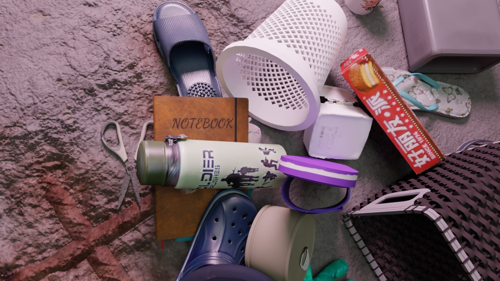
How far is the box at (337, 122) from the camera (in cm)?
70.1
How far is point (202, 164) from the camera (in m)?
0.521
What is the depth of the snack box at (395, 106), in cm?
67.2
